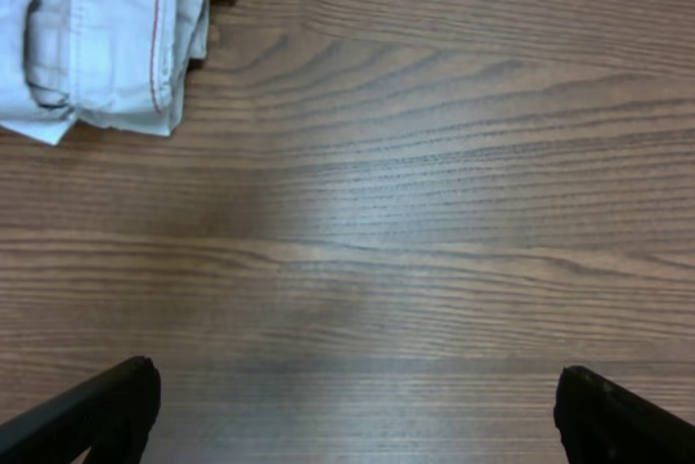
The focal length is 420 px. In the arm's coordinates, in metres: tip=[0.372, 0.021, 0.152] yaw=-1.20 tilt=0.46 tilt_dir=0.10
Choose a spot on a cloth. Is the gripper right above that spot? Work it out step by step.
Cloth: pixel (59, 62)
Where the gripper would land: (324, 286)
Offset right in the picture ~ -0.108 m
Offset up in the picture ~ 0.100 m
Picture right, in the arm's axes = (cos(yaw), sin(yaw)) = (cos(-1.20), sin(-1.20)) = (0.362, -0.932)
Picture up, in the arm's axes = (-sin(yaw), cos(yaw)) = (0.932, 0.362)
Move = offset right * picture right + offset up * picture up = -0.108 * (0.362, -0.932) + 0.100 * (0.932, 0.362) = (0.054, 0.137) m
Goal = tip + move = (0.372, 0.021) + (0.054, 0.137) = (0.426, 0.158) m
Distance to move = sqrt(0.054**2 + 0.137**2) = 0.147 m
Lined up (within 0.02 m)? 0.147 >= 0.02, so no
